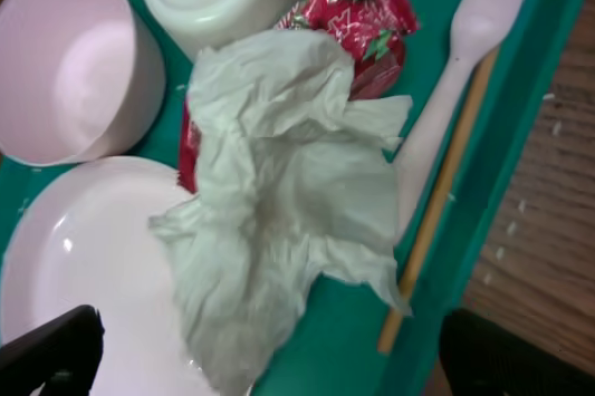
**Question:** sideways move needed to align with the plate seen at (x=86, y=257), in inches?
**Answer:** It comes to 4.9 inches left.

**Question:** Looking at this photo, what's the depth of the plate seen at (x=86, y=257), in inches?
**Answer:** Estimated at 9.6 inches.

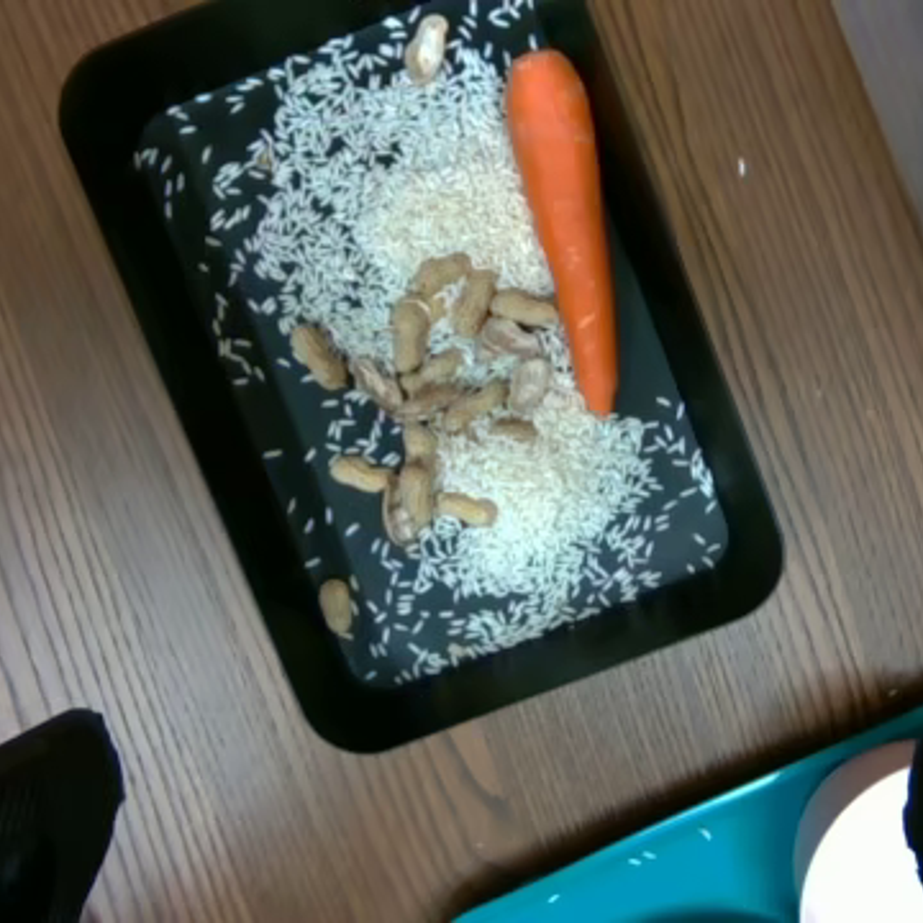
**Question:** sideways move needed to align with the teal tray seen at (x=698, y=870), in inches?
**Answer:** It comes to 3.0 inches right.

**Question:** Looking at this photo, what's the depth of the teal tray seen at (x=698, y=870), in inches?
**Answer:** Estimated at 13.7 inches.

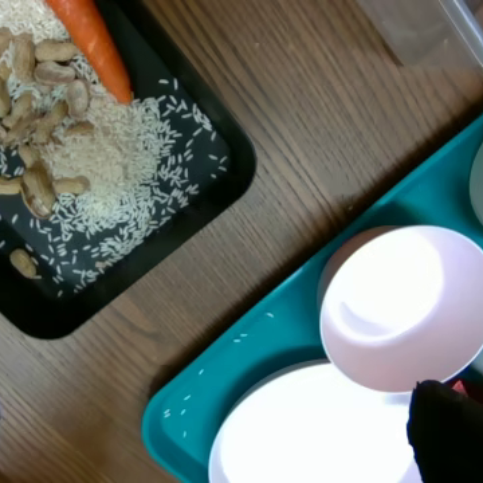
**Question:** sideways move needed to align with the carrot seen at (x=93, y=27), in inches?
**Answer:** It comes to 2.5 inches left.

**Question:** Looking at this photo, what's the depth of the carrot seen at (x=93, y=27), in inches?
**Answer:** Estimated at 9.7 inches.

